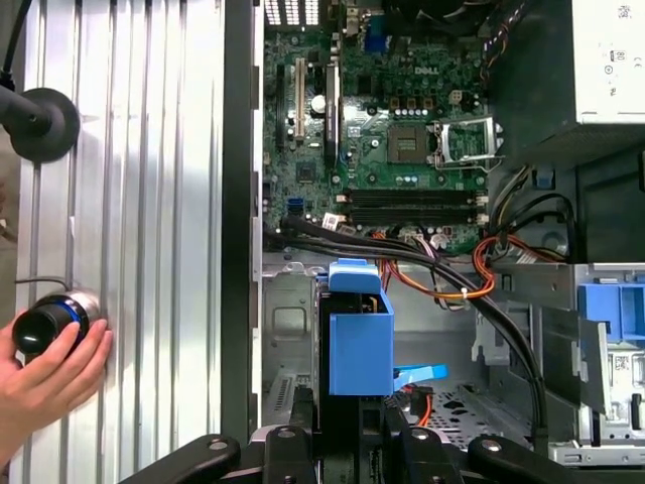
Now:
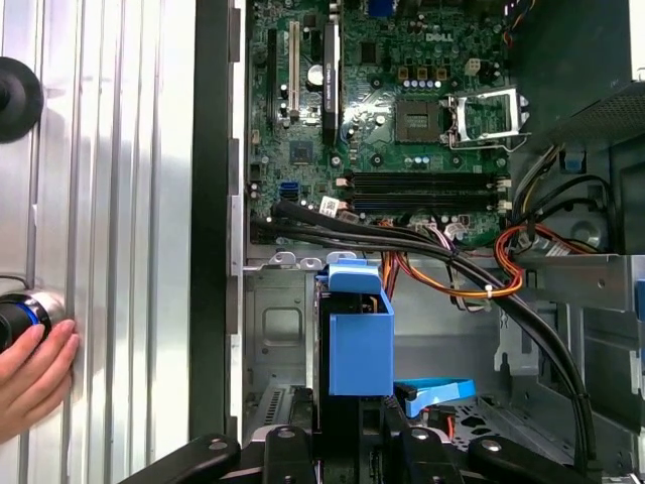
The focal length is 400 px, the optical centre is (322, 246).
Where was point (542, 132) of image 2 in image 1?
[515, 155]
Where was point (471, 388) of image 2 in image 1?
[444, 371]
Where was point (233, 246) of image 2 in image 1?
[254, 257]
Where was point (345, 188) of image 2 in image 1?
[344, 203]
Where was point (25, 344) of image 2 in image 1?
[68, 337]
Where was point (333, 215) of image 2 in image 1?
[333, 228]
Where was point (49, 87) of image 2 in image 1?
[85, 113]
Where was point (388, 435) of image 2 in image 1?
on the gripper
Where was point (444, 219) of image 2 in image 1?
[430, 230]
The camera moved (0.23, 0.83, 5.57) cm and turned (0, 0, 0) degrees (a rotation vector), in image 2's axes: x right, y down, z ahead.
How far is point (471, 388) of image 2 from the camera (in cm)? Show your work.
Same point in image 1: (444, 371)
Lens distortion: small
Without the rotation = (444, 371) rotated by (0, 0, 0) degrees = (444, 371)
Disparity in x = 444 - 471 = -27 px
Pixels from centre = 444 - 322 = 122 px
Depth = (focal length × move right - pixels from centre × move ahead) / disparity = (400 × 0.23 - 122 × 5.57) / (-27) = (92 - 679.54) / (-27) = -587.54 / (-27) = 21.8 cm
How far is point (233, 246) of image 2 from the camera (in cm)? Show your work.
Same point in image 1: (254, 257)
Lens distortion: small
Without the rotation = (254, 257) rotated by (0, 0, 0) degrees = (254, 257)
Disparity in x = 254 - 233 = 21 px
Pixels from centre = 254 - 322 = -68 px
Depth = (focal length × move right - pixels from centre × move ahead) / disparity = (400 × 0.23 - (-68) × 5.57) / 21 = (92 - (-378.76)) / 21 = 470.76 / 21 = 22.4 cm
